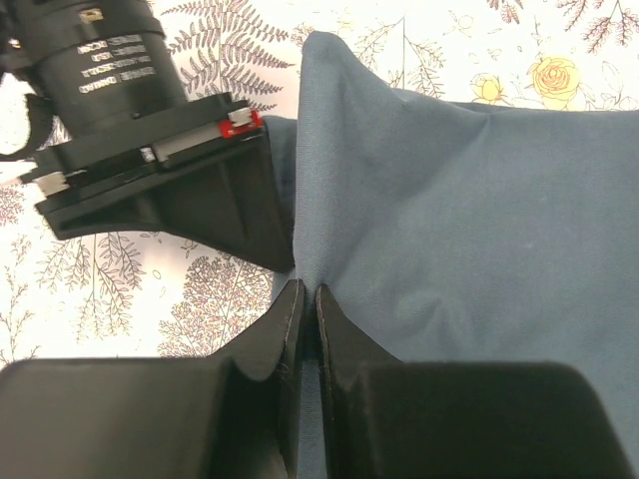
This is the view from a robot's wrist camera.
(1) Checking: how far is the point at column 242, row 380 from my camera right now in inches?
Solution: 1.8
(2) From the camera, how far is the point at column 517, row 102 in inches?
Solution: 9.2
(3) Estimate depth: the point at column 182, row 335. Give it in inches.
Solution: 9.7
